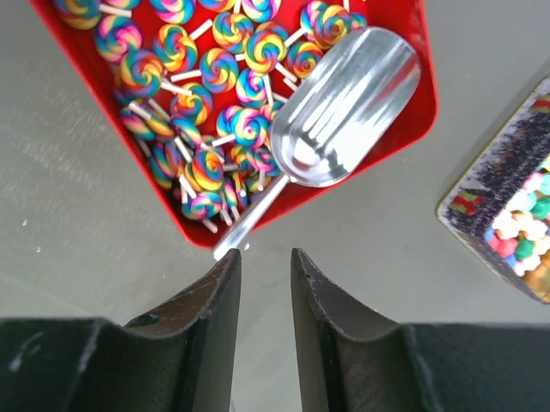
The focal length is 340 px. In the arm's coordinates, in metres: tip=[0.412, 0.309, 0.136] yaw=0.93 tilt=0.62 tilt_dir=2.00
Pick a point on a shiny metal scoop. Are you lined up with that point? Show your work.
Shiny metal scoop: at (363, 81)
Spot straight below the gripper: (227, 198)
Gap right in the image ≈ 0.080 m
Gap up in the image ≈ 0.073 m
Image right, in the arm's axes = (cos(yaw), sin(yaw)) = (cos(0.93), sin(0.93)) = (0.598, 0.802)
Image up, in the arm's axes = (-sin(yaw), cos(yaw)) = (-0.802, 0.598)
Move = gap right × image right + gap up × image up = 0.080 × (0.598, 0.802) + 0.073 × (-0.802, 0.598) = (-0.011, 0.108) m
Goal = tip + move = (0.412, 0.309) + (-0.011, 0.108) = (0.401, 0.417) m
Distance to move = √((-0.011)² + 0.108²) = 0.109 m
Lined up (within 0.02 m)? 0.109 ≥ 0.02, so no
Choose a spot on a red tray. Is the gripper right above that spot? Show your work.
Red tray: at (401, 16)
Spot straight below the gripper: (227, 198)
Gap right in the image ≈ 0.112 m
Gap up in the image ≈ 0.113 m
Image right, in the arm's axes = (cos(yaw), sin(yaw)) = (cos(0.93), sin(0.93)) = (0.598, 0.802)
Image up, in the arm's axes = (-sin(yaw), cos(yaw)) = (-0.802, 0.598)
Move = gap right × image right + gap up × image up = 0.112 × (0.598, 0.802) + 0.113 × (-0.802, 0.598) = (-0.024, 0.157) m
Goal = tip + move = (0.412, 0.309) + (-0.024, 0.157) = (0.388, 0.466) m
Distance to move = √((-0.024)² + 0.157²) = 0.159 m
Lined up (within 0.02 m)? 0.159 ≥ 0.02, so no
